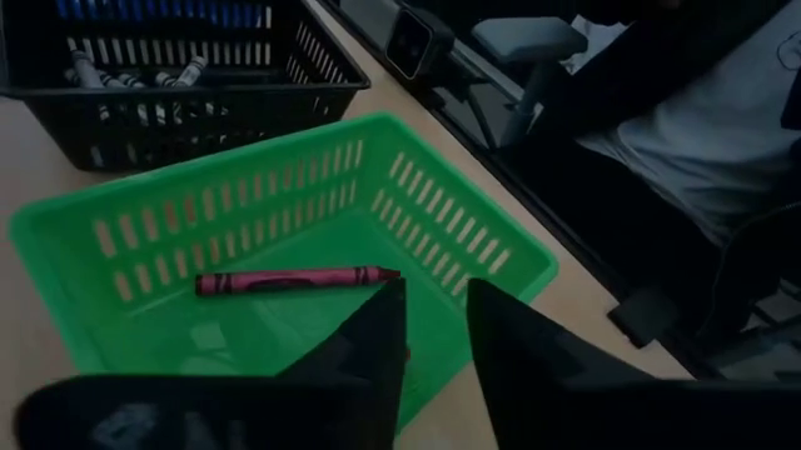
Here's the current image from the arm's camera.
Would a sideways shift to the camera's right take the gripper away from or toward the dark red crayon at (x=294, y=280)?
Away from
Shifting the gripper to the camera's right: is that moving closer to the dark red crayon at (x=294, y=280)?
No
